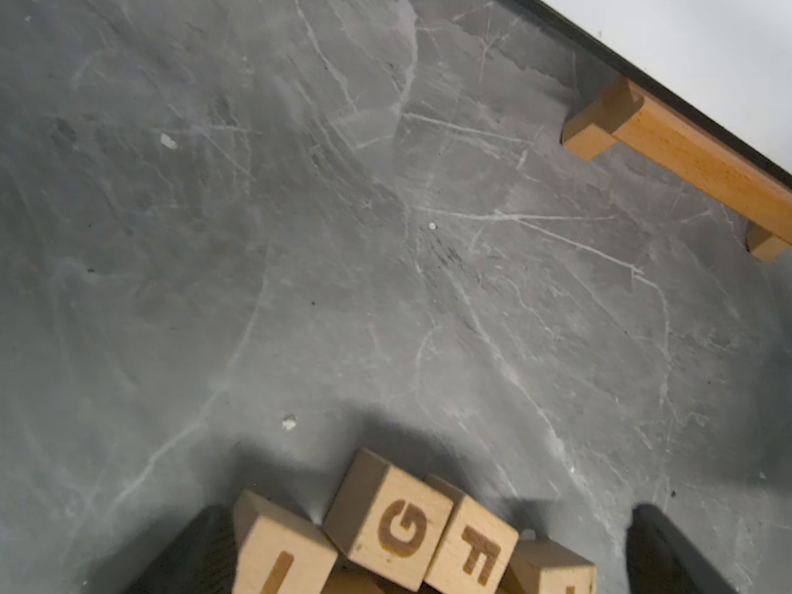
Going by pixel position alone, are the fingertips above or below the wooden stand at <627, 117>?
below
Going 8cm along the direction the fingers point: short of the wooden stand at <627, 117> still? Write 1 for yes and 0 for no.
1
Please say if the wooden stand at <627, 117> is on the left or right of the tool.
right
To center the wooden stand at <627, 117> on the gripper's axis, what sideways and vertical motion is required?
right: 7.9cm / up: 2.5cm
